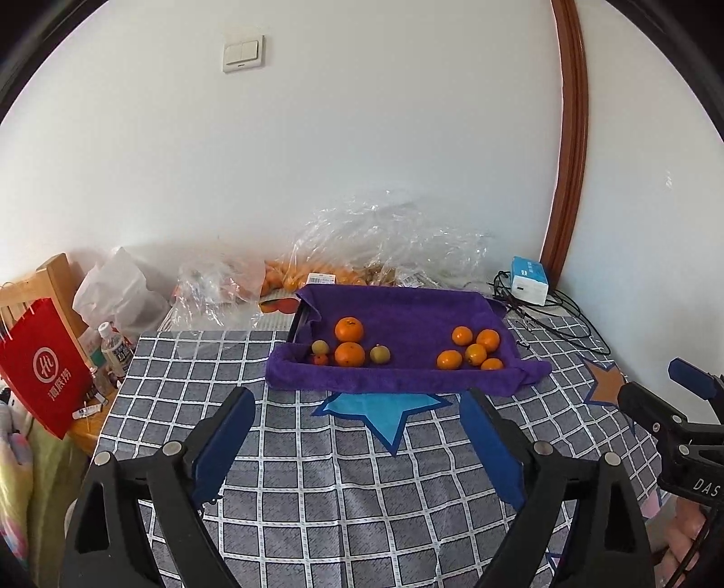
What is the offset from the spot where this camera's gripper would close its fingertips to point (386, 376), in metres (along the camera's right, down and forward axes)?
(0.036, 0.042, 0.209)

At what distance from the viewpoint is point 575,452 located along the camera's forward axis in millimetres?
245

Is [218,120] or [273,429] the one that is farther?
[218,120]

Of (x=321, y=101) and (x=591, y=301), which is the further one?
(x=591, y=301)

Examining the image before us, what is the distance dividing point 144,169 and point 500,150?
0.846 m

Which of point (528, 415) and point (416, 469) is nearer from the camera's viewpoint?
point (416, 469)

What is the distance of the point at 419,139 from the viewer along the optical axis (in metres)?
0.500

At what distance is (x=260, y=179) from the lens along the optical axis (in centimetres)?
51.4

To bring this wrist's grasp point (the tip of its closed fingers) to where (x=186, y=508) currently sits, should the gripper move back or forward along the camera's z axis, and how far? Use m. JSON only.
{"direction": "back", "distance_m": 0.085}

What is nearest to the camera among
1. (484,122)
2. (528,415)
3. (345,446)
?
(345,446)

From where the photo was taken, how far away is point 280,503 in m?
0.222

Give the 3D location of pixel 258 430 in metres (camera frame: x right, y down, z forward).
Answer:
(-0.115, 0.135, 0.290)

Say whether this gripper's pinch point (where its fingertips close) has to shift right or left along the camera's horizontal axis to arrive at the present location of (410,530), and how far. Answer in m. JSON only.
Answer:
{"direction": "right", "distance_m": 0.050}

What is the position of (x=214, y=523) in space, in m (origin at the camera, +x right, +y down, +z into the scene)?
(-0.143, 0.209, 0.191)

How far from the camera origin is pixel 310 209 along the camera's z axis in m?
0.565

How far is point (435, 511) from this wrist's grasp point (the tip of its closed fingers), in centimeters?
20.1

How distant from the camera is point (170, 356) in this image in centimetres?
37.1

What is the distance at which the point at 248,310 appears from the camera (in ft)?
1.416

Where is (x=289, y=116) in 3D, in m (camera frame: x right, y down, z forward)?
(-0.138, -0.401, 0.446)

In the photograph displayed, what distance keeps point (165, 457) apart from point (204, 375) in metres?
0.341

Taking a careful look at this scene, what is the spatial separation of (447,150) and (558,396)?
1.742ft

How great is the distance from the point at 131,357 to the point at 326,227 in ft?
1.624

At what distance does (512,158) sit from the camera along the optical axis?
0.525 meters

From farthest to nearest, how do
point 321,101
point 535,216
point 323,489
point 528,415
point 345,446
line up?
point 535,216 > point 321,101 > point 528,415 > point 345,446 > point 323,489

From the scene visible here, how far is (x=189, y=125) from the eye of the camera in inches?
16.24

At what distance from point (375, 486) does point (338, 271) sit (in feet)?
1.330

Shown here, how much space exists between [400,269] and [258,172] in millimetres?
364
